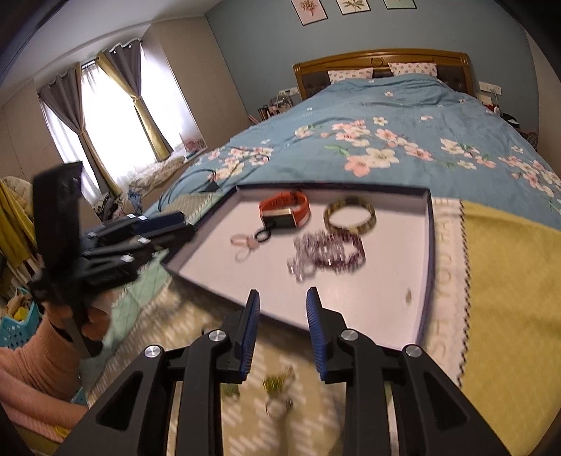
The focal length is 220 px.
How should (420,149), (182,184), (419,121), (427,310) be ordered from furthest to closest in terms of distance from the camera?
(182,184)
(419,121)
(420,149)
(427,310)

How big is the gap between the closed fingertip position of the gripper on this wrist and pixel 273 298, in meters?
0.078

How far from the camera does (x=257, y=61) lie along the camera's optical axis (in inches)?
76.40

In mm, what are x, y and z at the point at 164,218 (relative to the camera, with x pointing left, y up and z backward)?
(128, 27, -210)

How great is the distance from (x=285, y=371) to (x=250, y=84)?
3.050 metres

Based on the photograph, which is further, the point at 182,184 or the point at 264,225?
the point at 182,184

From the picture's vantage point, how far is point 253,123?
8.894 feet

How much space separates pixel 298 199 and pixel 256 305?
0.713 ft

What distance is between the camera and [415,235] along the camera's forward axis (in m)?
0.200

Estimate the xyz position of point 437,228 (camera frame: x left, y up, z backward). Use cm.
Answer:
(-17.3, 1.6, -19.5)

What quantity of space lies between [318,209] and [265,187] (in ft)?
0.325

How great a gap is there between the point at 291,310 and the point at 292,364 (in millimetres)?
51

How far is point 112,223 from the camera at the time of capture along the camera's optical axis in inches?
7.45

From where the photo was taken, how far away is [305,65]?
1712 mm

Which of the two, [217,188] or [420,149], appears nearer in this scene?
[420,149]

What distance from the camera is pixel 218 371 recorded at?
0.065 metres

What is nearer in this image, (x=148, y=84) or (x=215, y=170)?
(x=215, y=170)

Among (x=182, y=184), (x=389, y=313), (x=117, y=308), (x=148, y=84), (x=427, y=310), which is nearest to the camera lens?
(x=427, y=310)

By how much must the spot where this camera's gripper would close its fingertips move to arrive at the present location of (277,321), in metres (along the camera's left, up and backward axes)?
(0.004, -0.024, -0.028)

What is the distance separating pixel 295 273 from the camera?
0.716ft

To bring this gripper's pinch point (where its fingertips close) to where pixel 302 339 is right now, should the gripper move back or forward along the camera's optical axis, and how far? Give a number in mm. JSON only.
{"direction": "forward", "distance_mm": 36}

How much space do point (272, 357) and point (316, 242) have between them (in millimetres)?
126

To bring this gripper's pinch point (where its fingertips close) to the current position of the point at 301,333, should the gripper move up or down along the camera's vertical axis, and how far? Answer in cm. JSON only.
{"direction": "down", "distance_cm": 3.4}

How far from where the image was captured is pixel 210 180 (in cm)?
79.1

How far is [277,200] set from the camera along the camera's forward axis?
12.07 inches

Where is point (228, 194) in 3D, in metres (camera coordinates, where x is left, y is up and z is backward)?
(0.091, 0.082, -0.350)

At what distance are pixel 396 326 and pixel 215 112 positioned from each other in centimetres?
285.0
